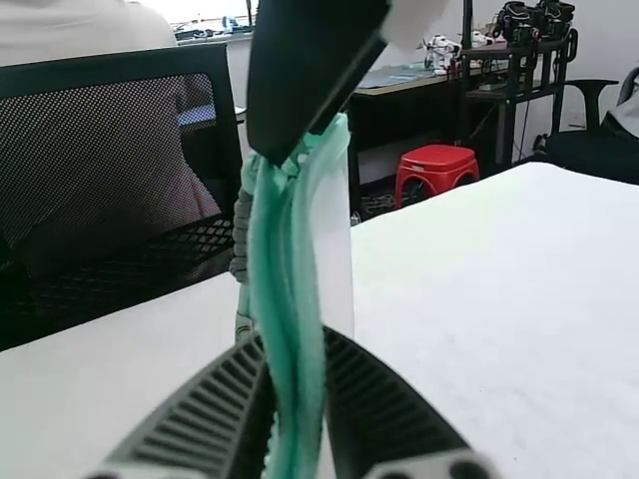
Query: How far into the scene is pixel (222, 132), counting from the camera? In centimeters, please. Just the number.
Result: 68.2
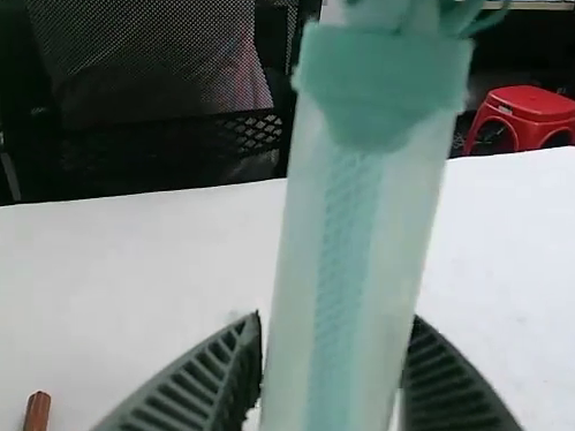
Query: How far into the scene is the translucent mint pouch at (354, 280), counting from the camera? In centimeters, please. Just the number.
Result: 10.1
